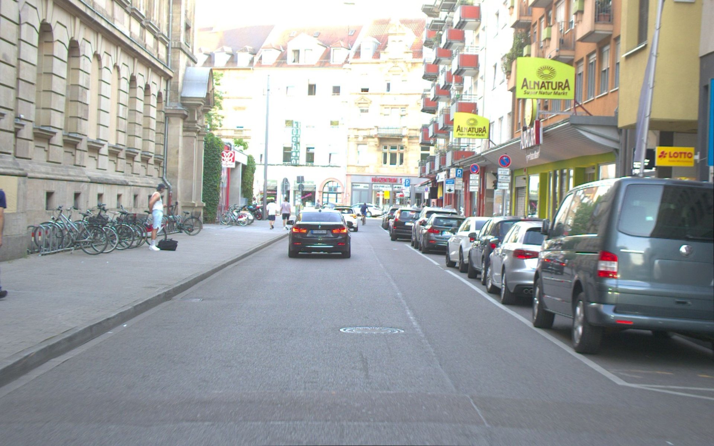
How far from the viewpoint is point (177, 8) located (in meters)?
53.6

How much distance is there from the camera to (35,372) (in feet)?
37.6

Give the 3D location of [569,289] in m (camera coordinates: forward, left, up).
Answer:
(15.52, -2.61, -0.86)

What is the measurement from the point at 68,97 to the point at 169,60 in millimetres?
16176

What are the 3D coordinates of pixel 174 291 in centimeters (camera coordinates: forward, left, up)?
(2078, 294, -118)

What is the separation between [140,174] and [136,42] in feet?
17.2

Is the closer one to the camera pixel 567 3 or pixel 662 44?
pixel 662 44

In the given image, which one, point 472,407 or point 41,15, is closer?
point 472,407

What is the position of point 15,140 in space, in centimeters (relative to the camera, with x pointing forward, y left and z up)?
(2656, 706, 161)

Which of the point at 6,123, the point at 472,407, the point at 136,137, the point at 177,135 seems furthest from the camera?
the point at 177,135

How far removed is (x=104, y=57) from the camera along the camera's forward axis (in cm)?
3893

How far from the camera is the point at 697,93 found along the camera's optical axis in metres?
27.2

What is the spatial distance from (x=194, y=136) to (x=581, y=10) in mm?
18797

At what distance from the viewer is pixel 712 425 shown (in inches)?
389

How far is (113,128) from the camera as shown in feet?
133

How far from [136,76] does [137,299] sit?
87.8ft

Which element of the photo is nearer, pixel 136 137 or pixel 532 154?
pixel 136 137

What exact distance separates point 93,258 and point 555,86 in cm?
1395

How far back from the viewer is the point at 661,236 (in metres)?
13.3

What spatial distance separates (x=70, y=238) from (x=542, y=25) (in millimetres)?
29265

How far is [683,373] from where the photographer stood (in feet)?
42.9

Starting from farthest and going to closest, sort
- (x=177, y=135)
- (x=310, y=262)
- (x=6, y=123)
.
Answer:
1. (x=177, y=135)
2. (x=310, y=262)
3. (x=6, y=123)

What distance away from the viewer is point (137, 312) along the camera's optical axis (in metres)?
16.8
